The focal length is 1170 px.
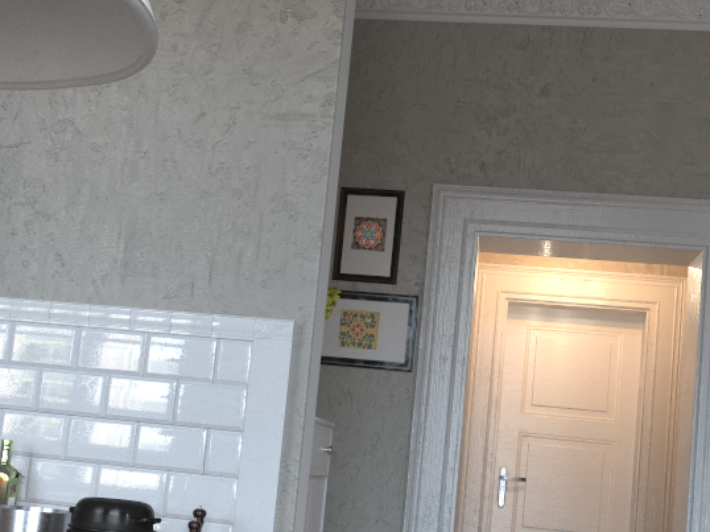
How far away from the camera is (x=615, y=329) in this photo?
6.89 meters

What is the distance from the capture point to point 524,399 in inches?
271

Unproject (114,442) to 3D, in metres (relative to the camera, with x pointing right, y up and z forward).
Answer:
(-0.63, -0.47, 3.03)

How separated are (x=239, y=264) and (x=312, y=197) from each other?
27cm

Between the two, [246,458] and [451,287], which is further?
[451,287]

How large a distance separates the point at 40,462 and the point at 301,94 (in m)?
1.21

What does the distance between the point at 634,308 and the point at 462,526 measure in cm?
158

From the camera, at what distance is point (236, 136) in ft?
10.5

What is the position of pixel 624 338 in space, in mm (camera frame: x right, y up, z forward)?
(1569, -426, 6876)

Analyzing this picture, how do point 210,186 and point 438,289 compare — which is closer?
point 210,186

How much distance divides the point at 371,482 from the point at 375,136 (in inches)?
59.6

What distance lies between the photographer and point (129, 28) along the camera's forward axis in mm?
923

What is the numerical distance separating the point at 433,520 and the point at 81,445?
2.18 metres

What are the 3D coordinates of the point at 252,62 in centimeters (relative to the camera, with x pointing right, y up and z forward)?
(-28, 56, 323)

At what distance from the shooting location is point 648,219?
4.99 metres

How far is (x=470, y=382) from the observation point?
675 centimetres

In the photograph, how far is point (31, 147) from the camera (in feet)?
10.7

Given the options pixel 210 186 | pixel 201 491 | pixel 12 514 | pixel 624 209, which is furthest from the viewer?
pixel 624 209

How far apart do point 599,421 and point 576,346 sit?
46 centimetres

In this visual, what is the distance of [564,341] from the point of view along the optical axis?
691 cm

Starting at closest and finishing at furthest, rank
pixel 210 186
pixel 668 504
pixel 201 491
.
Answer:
pixel 201 491 < pixel 210 186 < pixel 668 504

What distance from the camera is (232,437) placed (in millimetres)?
3006

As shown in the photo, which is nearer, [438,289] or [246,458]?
[246,458]
